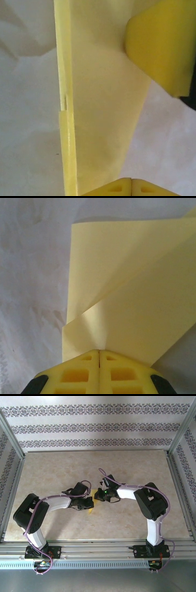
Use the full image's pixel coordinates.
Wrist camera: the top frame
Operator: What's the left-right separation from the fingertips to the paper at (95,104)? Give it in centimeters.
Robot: left 1.6 cm
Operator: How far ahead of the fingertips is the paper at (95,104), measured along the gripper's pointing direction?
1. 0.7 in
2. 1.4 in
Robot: 1
